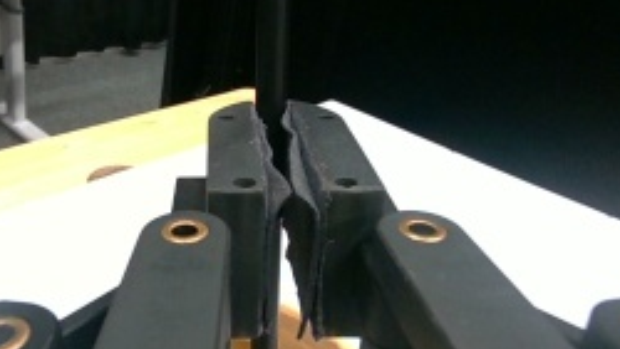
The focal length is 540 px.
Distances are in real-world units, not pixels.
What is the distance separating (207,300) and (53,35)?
7.570 ft

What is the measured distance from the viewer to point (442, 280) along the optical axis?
6.8 cm

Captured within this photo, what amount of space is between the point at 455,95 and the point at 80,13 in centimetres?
179.2

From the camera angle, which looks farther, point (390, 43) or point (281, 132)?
point (390, 43)

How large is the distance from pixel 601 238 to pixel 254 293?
1.274 feet

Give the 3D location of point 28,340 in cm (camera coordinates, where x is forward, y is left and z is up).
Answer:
(5.5, 3.1, -1.8)

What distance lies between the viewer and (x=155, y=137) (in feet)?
1.417

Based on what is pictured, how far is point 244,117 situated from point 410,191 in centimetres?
31.8

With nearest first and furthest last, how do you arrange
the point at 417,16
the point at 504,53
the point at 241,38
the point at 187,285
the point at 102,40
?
the point at 187,285 → the point at 504,53 → the point at 417,16 → the point at 241,38 → the point at 102,40

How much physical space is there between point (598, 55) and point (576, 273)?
44.2cm

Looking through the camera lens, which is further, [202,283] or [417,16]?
[417,16]

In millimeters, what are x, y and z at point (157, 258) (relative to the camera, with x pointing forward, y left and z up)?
(68, 20, -11)

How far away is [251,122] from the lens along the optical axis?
0.107 meters

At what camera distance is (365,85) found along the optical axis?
0.983m

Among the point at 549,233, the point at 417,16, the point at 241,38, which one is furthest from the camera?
the point at 241,38

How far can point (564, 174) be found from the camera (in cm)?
75.5

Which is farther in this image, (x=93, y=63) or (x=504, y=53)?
(x=93, y=63)

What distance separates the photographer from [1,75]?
194.6cm

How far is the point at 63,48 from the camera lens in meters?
2.110

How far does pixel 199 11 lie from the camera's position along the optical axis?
4.078 ft

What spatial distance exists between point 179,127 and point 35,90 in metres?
1.731

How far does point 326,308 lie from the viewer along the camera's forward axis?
0.088 metres

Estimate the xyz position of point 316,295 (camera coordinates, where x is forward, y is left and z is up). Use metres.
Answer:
(0.088, -0.001, -0.020)
